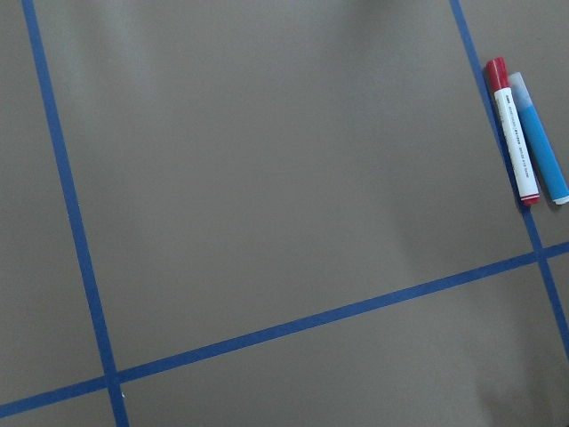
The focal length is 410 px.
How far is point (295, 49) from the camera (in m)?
0.391
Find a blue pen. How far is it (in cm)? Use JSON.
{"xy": [542, 150], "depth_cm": 39.1}
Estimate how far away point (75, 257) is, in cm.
35.0
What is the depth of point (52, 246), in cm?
34.9
